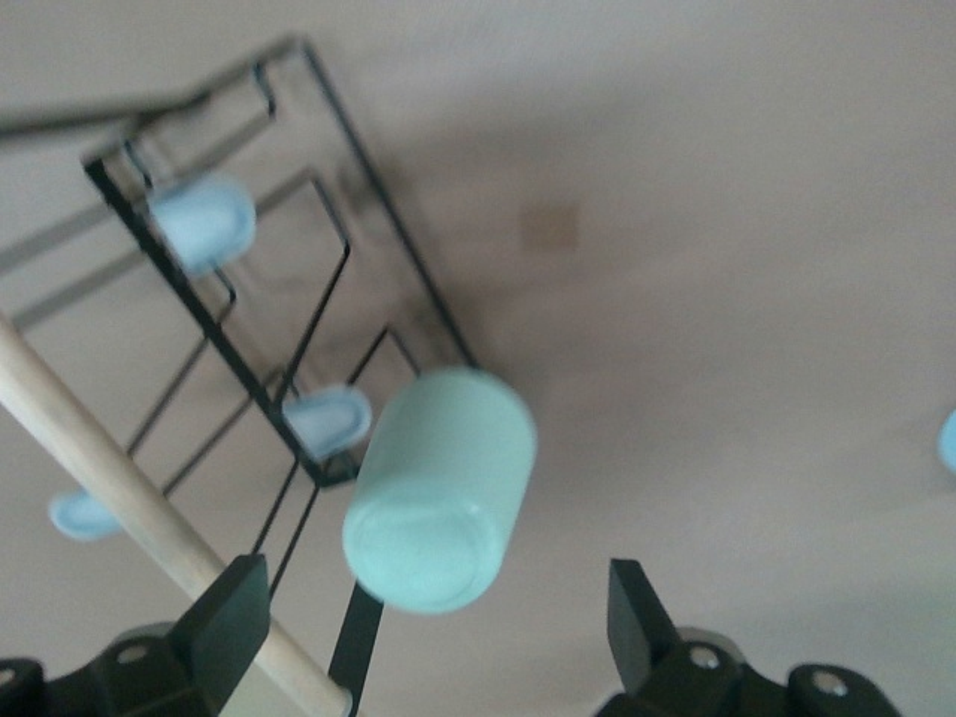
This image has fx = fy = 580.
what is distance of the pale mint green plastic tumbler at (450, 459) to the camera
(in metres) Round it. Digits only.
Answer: 0.22
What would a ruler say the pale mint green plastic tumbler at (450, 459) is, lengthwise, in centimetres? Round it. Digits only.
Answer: 11
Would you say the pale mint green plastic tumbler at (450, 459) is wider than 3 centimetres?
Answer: Yes.
